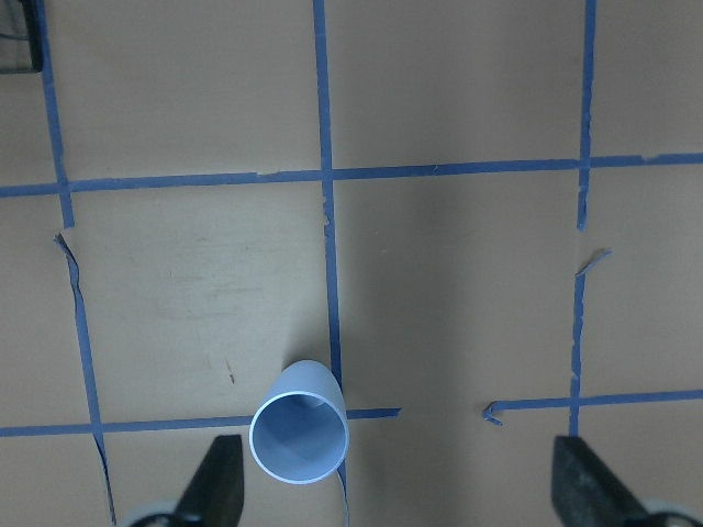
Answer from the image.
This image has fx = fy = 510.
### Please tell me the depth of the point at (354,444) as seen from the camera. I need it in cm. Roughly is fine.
52

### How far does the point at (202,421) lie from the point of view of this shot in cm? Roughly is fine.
51

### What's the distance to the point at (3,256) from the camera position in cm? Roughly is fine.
47

